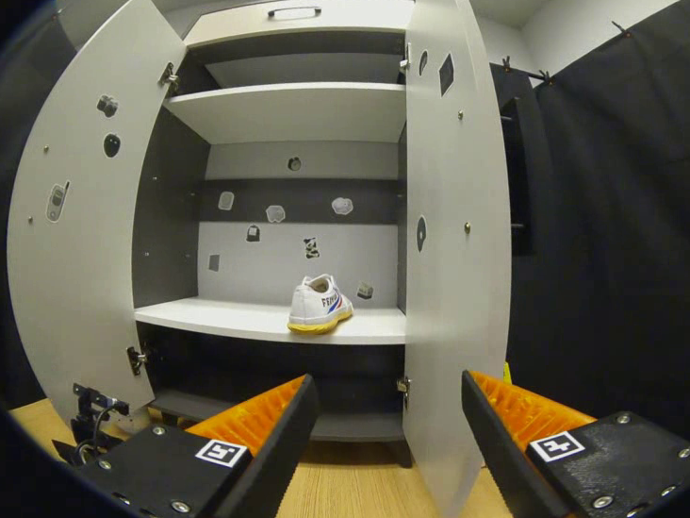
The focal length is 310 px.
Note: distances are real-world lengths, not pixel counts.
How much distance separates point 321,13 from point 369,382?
90.7 cm

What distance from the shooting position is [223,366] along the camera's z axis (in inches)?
26.10

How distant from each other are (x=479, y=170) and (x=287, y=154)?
62.0 centimetres

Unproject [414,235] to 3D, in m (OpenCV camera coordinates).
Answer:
(0.086, -0.033, 0.364)

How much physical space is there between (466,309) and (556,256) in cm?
89.6

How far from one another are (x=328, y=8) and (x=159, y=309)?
2.480 feet

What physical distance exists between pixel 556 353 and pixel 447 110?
102.7 centimetres

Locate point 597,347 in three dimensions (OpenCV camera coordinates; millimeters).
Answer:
(771, 347, 661)

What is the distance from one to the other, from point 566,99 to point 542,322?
3.130 feet

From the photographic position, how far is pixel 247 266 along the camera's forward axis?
70.8cm

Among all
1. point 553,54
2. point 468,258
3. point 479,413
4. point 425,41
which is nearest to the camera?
point 479,413

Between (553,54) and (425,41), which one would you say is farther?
(553,54)

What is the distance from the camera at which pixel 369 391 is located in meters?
0.586

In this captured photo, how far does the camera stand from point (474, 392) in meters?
0.120

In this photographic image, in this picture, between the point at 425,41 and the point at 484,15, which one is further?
the point at 484,15

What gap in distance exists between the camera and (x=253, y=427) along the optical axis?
0.328 feet

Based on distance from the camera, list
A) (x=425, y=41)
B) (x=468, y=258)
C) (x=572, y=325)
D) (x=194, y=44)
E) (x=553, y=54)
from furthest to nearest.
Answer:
(x=553, y=54) → (x=572, y=325) → (x=194, y=44) → (x=425, y=41) → (x=468, y=258)

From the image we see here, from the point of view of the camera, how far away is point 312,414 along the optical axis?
0.137 metres

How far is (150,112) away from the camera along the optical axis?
40.5 centimetres

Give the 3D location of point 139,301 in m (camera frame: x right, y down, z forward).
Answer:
(-0.394, 0.100, 0.473)

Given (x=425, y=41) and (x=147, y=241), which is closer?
(x=425, y=41)

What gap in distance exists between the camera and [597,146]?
0.657m

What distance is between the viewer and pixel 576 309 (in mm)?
769
